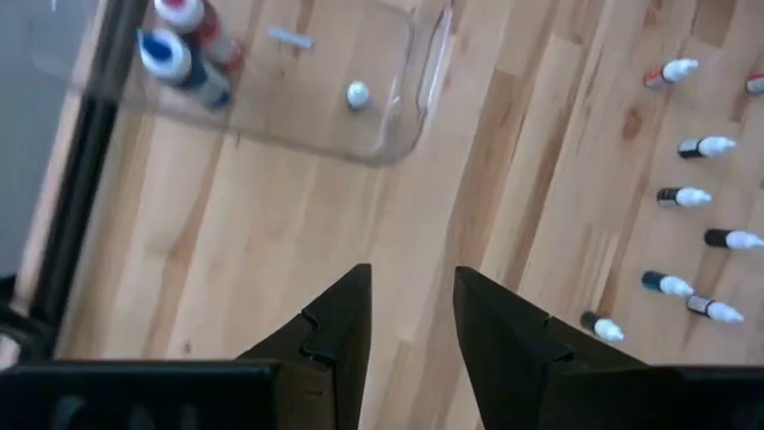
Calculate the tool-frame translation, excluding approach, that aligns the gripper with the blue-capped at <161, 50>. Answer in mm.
Move 154 mm to the left and 72 mm up.

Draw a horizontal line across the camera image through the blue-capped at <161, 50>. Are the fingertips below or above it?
The fingertips appear below the blue-capped at <161, 50> in the camera image.

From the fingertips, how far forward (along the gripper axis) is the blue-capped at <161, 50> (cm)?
Estimated 17.0 cm.

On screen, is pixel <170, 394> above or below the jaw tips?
In the photo, pixel <170, 394> is below the jaw tips.

